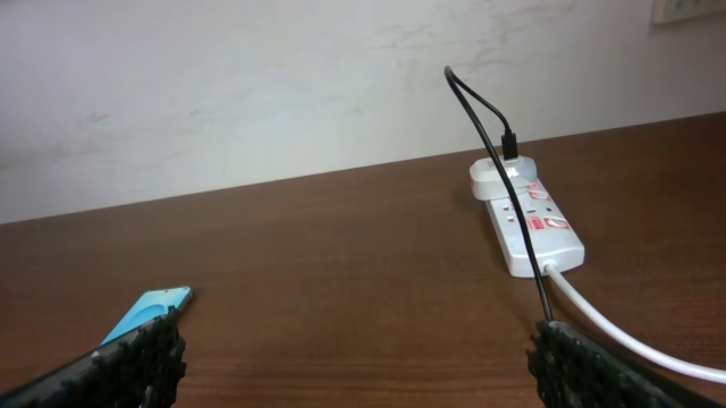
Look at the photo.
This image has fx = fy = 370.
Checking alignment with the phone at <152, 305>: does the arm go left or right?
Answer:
Hmm, left.
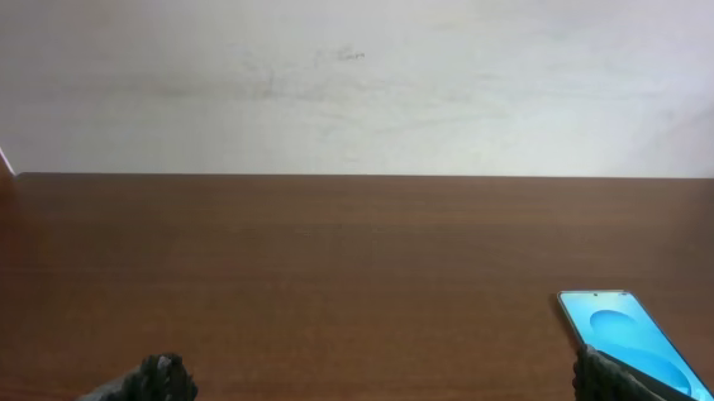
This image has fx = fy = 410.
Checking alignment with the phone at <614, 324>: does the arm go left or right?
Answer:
Hmm, right.
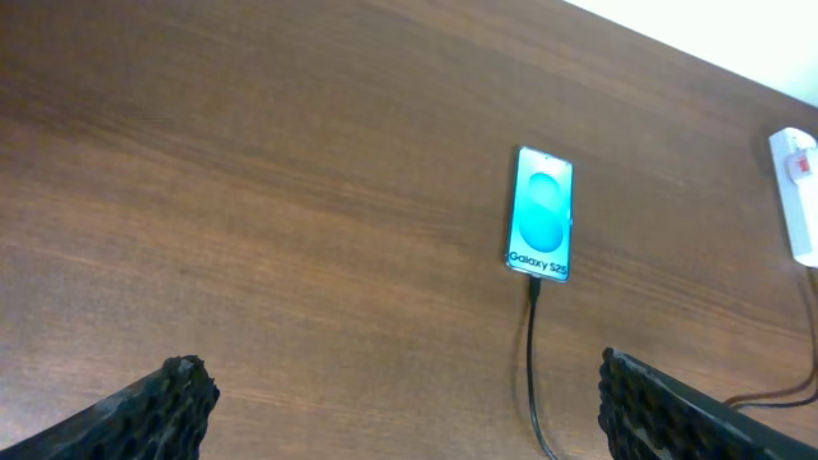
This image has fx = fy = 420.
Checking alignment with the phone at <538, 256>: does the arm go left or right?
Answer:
Hmm, right.
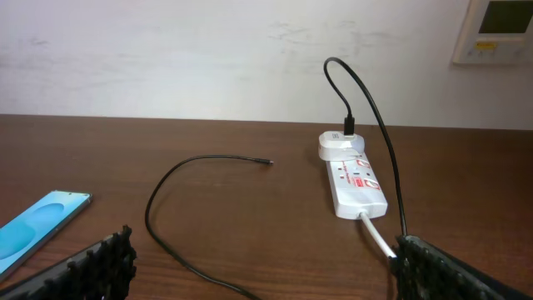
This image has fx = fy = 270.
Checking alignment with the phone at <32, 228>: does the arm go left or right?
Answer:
Hmm, left.
